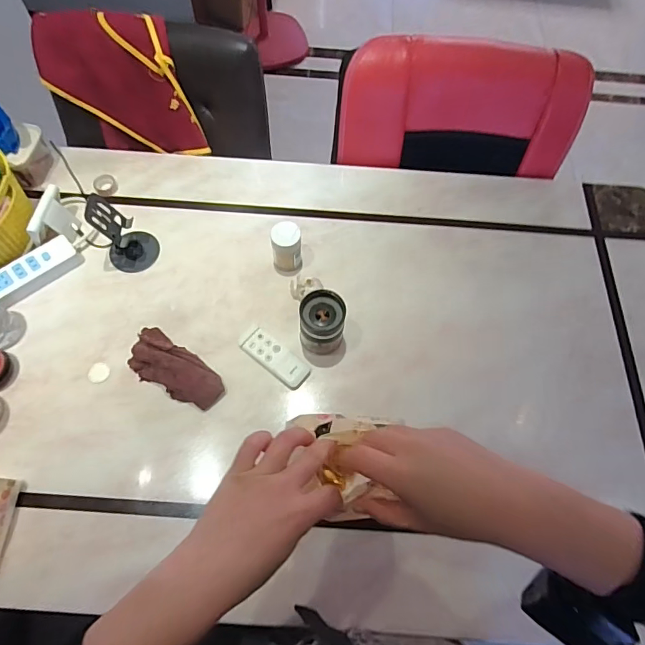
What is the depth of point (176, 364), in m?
0.69
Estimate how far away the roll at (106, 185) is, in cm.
87.5
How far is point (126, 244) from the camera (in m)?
0.72
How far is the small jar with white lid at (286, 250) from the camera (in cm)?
77.3
